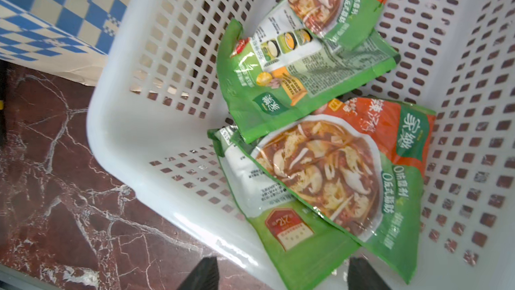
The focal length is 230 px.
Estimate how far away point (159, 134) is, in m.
0.182
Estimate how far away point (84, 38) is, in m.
0.146
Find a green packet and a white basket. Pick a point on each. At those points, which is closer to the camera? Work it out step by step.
Green packet: at (308, 248), depth ≈ 13.2 cm
White basket: at (492, 22), depth ≈ 17.6 cm
Comparison: 13.2 < 17.6
Closer to the camera: green packet
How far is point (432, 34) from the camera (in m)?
0.210
